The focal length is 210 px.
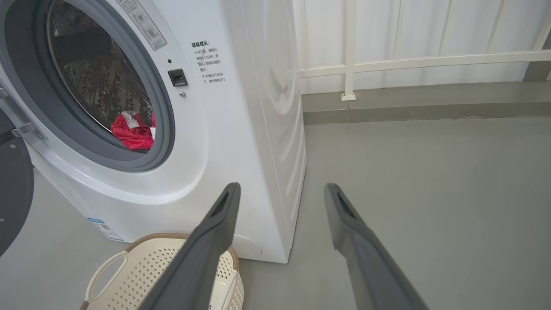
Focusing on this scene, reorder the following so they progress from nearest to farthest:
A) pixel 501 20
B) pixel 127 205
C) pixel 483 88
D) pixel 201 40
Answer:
pixel 201 40
pixel 127 205
pixel 501 20
pixel 483 88

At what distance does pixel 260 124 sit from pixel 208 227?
26.0 centimetres

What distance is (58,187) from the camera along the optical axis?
0.526 meters

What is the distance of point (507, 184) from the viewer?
1.960 ft

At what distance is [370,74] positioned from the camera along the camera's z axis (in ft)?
3.831

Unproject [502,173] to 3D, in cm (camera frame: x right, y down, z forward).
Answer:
(70.7, 5.2, 63.4)

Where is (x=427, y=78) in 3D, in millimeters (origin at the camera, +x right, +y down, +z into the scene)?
(807, -417, 1105)

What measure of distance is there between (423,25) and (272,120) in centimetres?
98.9

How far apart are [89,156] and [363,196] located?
725 millimetres

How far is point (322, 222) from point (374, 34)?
2.978 ft

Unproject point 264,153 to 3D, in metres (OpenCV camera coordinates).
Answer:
(-0.018, -0.005, 0.344)

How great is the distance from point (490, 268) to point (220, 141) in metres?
0.620

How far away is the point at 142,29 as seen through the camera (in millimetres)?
262

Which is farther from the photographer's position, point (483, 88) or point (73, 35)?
point (483, 88)

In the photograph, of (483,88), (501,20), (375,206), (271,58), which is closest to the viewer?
(271,58)

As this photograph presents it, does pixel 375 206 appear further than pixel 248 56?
Yes

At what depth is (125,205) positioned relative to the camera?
0.498 meters

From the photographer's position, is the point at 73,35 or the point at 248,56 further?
the point at 73,35

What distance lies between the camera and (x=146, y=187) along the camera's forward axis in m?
0.467

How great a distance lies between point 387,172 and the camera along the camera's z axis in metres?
0.737

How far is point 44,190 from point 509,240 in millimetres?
1822

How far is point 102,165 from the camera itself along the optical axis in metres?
0.452

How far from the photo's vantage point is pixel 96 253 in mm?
668
